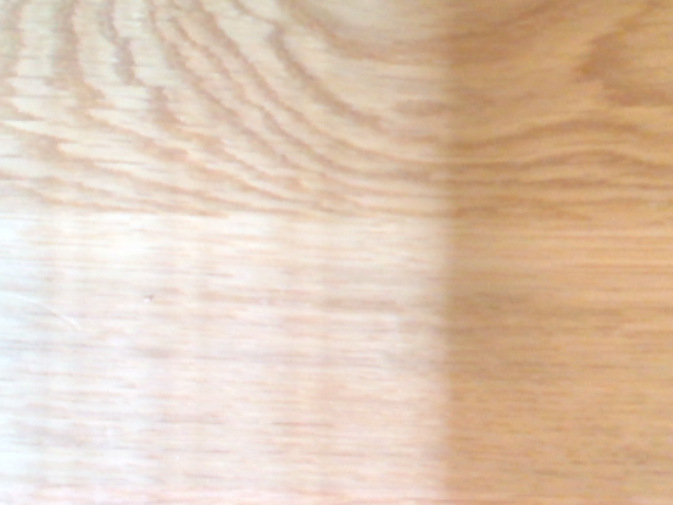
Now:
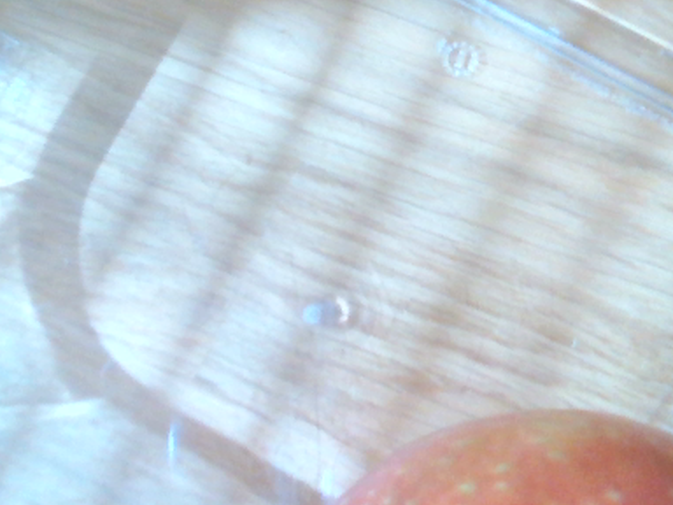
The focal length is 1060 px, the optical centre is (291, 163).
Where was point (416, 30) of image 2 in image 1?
out of view
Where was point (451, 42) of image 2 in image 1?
out of view
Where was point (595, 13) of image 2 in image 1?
out of view
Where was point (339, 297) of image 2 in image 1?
out of view
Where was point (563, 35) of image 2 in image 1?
out of view
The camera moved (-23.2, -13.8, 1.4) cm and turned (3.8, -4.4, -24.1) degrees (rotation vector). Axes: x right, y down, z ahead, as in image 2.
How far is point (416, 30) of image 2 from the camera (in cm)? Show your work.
In image 1: out of view, so can't triangulate
Depth ≈ 22.4 cm
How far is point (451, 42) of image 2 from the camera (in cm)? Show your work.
In image 1: out of view, so can't triangulate
Depth ≈ 22.3 cm
